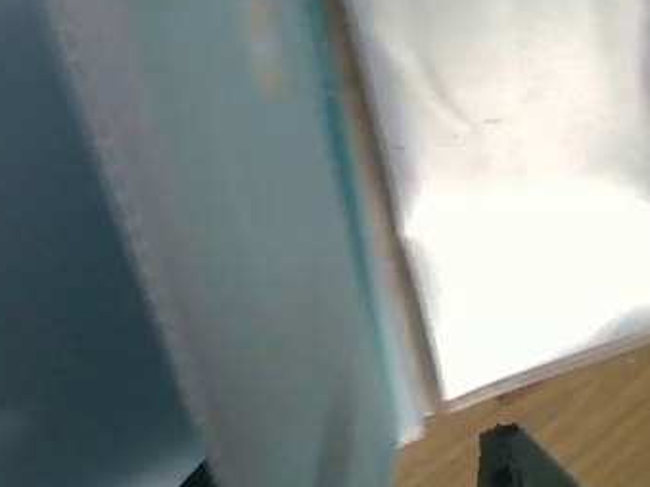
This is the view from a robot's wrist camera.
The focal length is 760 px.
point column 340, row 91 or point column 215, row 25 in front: point column 215, row 25
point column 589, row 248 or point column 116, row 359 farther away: point column 589, row 248
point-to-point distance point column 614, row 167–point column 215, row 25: 3.0 in
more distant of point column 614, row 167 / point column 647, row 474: point column 647, row 474
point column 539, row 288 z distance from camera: 5.3 in
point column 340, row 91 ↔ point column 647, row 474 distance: 5.8 in
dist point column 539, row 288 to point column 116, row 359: 2.9 in
